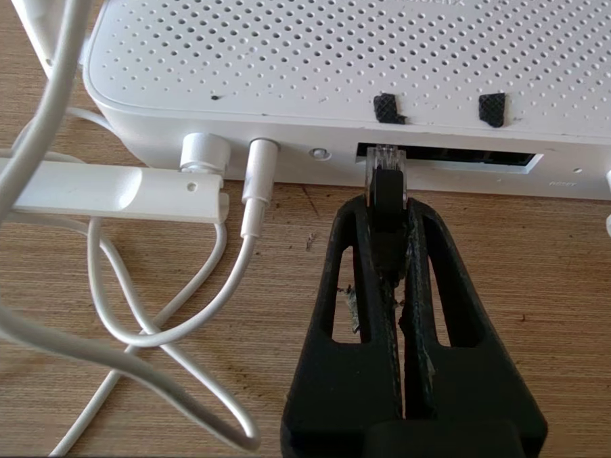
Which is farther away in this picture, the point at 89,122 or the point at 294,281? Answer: The point at 89,122.
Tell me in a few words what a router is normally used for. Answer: Connecting devices to a network or the internet.
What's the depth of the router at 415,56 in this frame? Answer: Roughly 12.3 centimetres.
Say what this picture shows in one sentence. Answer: A black gripper holds a connector with a clear plastic plug up to a port opening on a white perforated device, with white cables lying to the left.
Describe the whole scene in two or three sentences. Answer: A white device with a perforated top sits on a wood-grain surface, with two small black pieces stuck near its edge. White cables loop across the left side, and one of them is plugged into the device. At the bottom, a black two-fingered gripper holds a dark connector with a clear tip at a wide slot in the device.
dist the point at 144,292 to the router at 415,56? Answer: Roughly 10.5 centimetres.
